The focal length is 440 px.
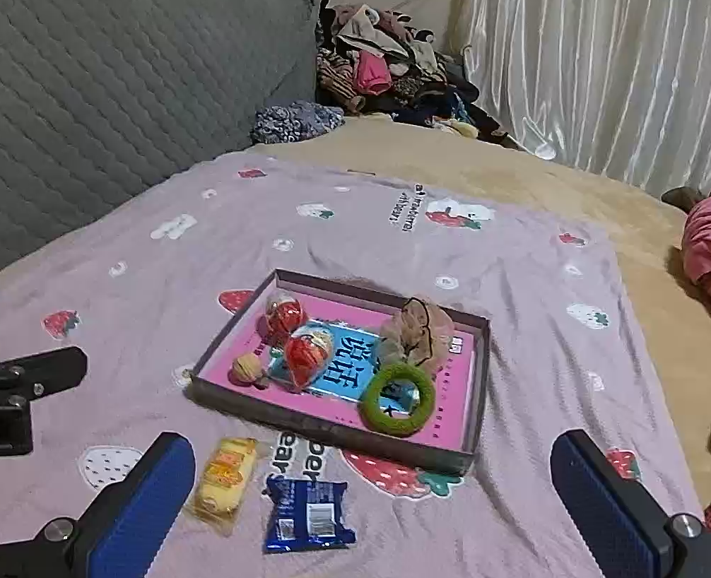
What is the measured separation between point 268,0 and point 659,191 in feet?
8.367

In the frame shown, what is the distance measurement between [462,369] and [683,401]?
1.139ft

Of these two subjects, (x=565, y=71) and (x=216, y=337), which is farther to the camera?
(x=565, y=71)

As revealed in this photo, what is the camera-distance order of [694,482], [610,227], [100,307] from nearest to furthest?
[694,482] → [100,307] → [610,227]

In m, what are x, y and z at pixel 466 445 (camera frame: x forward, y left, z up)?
(0.410, -0.112, -0.158)

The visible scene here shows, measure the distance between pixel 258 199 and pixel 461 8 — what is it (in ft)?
7.302

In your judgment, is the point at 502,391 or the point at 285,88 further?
the point at 285,88

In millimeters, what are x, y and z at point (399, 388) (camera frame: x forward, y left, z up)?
(480, -50, -113)

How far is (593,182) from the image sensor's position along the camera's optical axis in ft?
4.506

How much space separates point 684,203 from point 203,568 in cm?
190.1

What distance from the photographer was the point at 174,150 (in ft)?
3.336

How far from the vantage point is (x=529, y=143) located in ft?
7.343

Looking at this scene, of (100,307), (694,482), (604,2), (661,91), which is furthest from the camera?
(661,91)

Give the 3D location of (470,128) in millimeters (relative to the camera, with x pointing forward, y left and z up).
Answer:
(1915, -537, 769)

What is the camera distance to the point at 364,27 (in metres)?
1.829

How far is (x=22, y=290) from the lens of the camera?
1.721 ft

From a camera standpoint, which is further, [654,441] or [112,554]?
[654,441]

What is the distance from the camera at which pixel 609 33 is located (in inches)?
75.42

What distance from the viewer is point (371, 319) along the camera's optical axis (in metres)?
0.578

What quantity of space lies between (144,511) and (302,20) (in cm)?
186.7

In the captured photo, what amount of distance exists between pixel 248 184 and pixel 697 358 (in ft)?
3.129

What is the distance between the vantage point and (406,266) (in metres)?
0.687

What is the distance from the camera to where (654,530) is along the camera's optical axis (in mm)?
60
